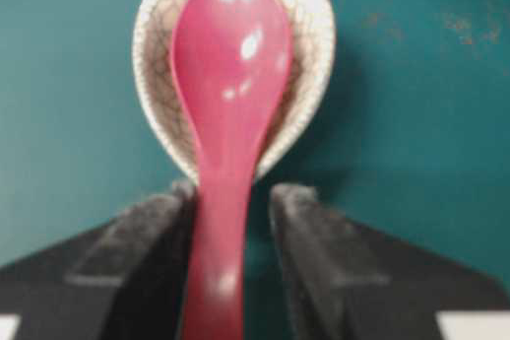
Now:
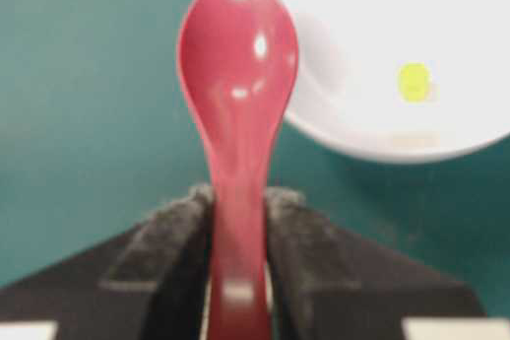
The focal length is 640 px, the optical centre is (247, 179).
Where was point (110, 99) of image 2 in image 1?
out of view
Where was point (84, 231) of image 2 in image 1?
[60, 6]
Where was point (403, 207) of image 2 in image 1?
[485, 0]
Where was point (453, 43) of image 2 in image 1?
out of view
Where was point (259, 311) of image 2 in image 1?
moved
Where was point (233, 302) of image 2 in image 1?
moved
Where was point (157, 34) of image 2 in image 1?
out of view
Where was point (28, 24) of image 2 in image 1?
out of view
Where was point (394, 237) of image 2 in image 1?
[476, 31]
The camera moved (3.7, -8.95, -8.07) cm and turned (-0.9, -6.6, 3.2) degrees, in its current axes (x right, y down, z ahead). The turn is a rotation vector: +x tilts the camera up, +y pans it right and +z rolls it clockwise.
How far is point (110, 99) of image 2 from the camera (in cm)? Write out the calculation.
Match in image 1: out of view, so can't triangulate
Depth by eye ≈ 35.9 cm
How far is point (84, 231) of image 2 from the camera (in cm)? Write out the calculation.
Match in image 1: (60, 6)
Lens distortion: small
Corrected for the turn = (60, 6) rotated by (0.9, 6.6, -3.2) degrees = (128, 8)
Disparity in y = 8 − 231 = -223 px
Pixels from centre = 8 − 179 = -171 px
Depth = (focal length × move down − pixels from centre × move ahead) / disparity = (640 × (-8.95) − (-171) × (-8.07)) / (-223) = (-5728 − 1379.97) / (-223) = -7107.97 / (-223) = 31.9 cm
